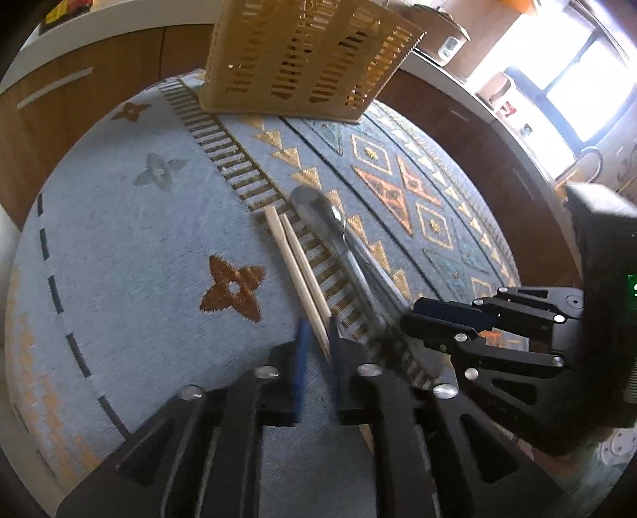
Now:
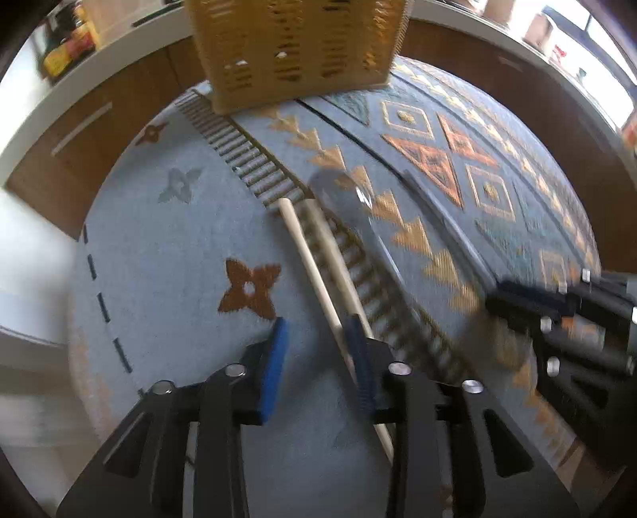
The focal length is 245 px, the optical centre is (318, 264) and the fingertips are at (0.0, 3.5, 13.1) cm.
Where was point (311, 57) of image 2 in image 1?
[308, 81]
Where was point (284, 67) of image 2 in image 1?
[282, 83]
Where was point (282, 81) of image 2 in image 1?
[273, 95]
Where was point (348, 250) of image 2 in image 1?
[326, 261]
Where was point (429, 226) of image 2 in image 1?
[388, 249]
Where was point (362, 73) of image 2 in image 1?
[341, 106]
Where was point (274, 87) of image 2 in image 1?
[265, 99]
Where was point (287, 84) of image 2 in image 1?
[276, 100]
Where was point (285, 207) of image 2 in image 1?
[271, 213]
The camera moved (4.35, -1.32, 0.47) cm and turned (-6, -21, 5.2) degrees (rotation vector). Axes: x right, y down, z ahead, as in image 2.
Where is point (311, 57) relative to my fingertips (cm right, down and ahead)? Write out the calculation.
Match in image 1: (308, 81)
Lens distortion: significant, but it mostly cancels in the depth
Without the rotation = (308, 81) rotated by (6, 21, -5.2) degrees = (383, 26)
Disparity in x = 383 - 311 = 72 px
Pixels from centre = 383 - 318 = 65 px
Depth = (focal length * move right - pixels from centre * move ahead) / disparity = (245 * 4.35 - 65 * 0.47) / 72 = (1065.75 - 30.55) / 72 = 1035.2 / 72 = 14.4 cm
Right of the camera: about -0.5 cm
Down from the camera: about -16.5 cm
From the fingertips = (right, down, depth) - fingertips = (-0.5, -16.5, 14.4) - (0.0, 3.5, 13.1) = (-0.5, -20.0, 1.3) cm
If I closed now, would that point be between the fingertips? no
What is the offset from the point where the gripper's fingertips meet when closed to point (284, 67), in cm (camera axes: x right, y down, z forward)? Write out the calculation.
Match in image 1: (282, 83)
Lens distortion: significant, but it mostly cancels in the depth
Without the rotation = (282, 83) rotated by (6, 21, -5.2) degrees = (354, 40)
Disparity in x = 354 - 284 = 70 px
Pixels from centre = 354 - 318 = 36 px
Depth = (focal length * move right - pixels from centre * move ahead) / disparity = (245 * 4.35 - 36 * 0.47) / 70 = (1065.75 - 16.92) / 70 = 1048.83 / 70 = 15.0 cm
Right of the camera: about -2.7 cm
Down from the camera: about -16.0 cm
From the fingertips = (right, down, depth) - fingertips = (-2.7, -16.0, 15.0) - (0.0, 3.5, 13.1) = (-2.7, -19.5, 1.9) cm
If I closed now, would that point be between the fingertips? no
